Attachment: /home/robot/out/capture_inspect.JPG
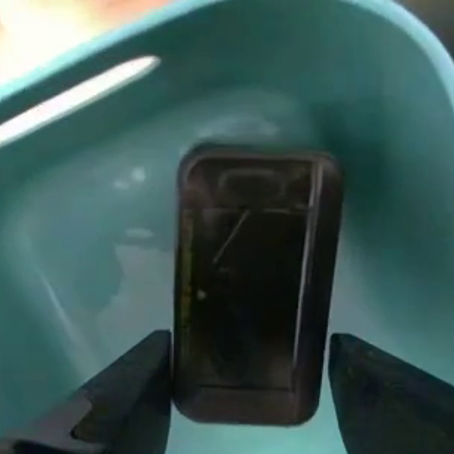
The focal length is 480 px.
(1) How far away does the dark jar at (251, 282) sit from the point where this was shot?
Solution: The distance from the camera to the dark jar at (251, 282) is 95 mm.
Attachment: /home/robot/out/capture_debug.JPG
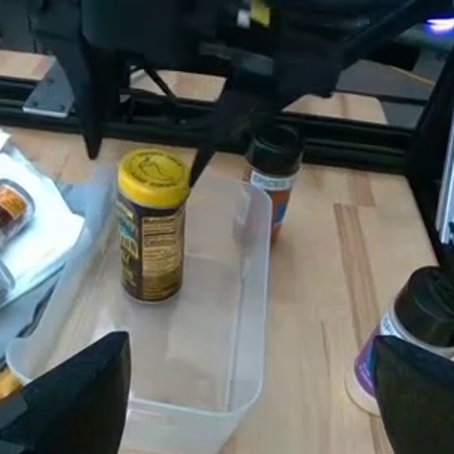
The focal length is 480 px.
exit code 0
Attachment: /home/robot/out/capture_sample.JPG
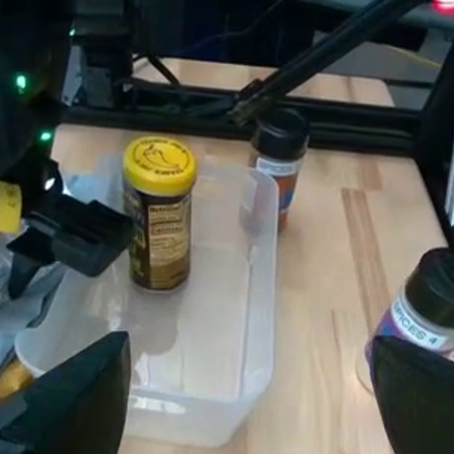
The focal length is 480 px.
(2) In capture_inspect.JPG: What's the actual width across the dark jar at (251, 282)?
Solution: Side to side, the width of the dark jar at (251, 282) is about 32 mm.
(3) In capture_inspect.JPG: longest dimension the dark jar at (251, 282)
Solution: The real-world length of the dark jar at (251, 282) comes to approximately 56 mm.
